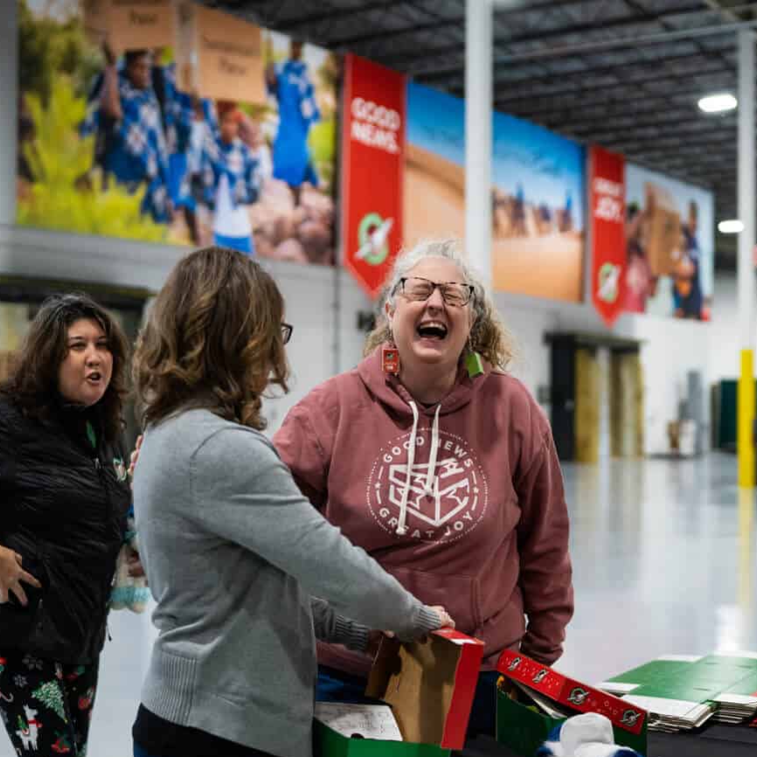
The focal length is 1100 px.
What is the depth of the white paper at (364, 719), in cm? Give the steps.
Endpoints: (315, 719), (397, 723)
Real size ≈ 13.7 cm
Size in pixels = sqrt((397 - 315)^2 + (723 - 719)^2) = 82 px
Depth = focal length * real size / size in pixels = 1100 * 13.7 / 82 = 183.8 cm
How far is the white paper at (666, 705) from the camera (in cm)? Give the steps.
Endpoints: (622, 697), (710, 708)
Real size ≈ 18.6 cm
Size in pixels = sqrt((710 - 622)^2 + (708 - 697)^2) = 89 px
Depth = focal length * real size / size in pixels = 1100 * 18.6 / 89 = 229.9 cm
